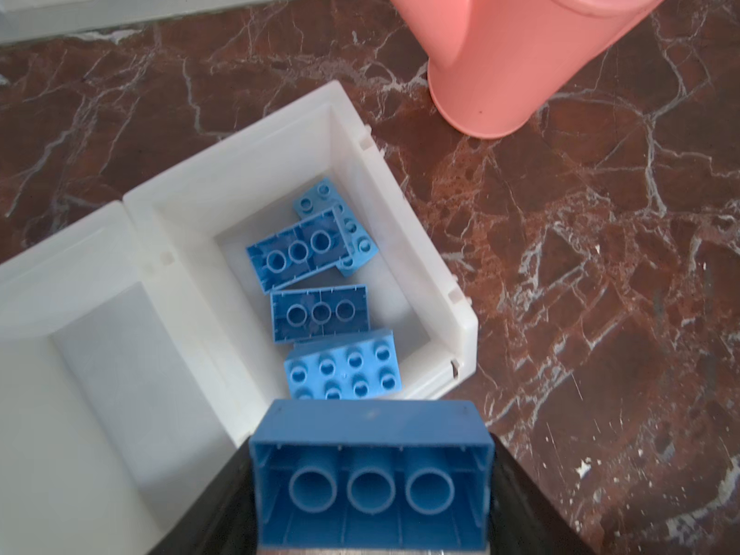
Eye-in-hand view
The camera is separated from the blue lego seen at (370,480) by 87 millimetres.
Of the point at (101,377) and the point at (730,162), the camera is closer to the point at (101,377).
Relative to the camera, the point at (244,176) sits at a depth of 175 millimetres.
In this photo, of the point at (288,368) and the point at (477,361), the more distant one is the point at (477,361).
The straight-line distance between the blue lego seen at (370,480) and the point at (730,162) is 407 millimetres.
